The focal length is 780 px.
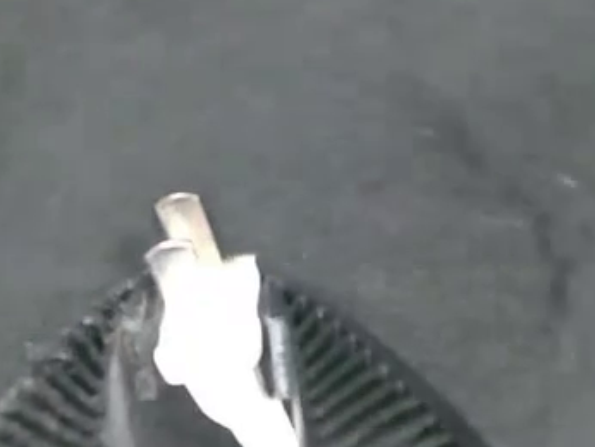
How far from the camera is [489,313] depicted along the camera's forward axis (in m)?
0.129

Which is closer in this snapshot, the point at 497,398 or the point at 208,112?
the point at 208,112

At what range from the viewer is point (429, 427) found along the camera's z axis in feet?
0.311

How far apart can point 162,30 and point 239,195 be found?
27 millimetres

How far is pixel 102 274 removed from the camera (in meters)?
0.120

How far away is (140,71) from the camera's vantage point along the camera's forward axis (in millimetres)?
106

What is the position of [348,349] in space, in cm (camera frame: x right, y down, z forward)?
(0.7, 1.8, 11.0)

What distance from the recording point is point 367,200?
0.118m

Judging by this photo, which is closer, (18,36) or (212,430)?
(18,36)

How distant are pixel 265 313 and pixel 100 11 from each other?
0.051 m

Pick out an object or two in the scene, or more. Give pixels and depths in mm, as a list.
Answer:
- white plug (214, 339): 122 mm

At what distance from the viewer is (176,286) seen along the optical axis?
12.0 cm

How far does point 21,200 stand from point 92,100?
0.019 meters

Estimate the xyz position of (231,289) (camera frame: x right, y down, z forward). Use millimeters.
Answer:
(-10, 10, 122)

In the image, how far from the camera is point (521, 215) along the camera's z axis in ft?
0.396

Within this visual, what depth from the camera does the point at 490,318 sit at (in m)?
0.130
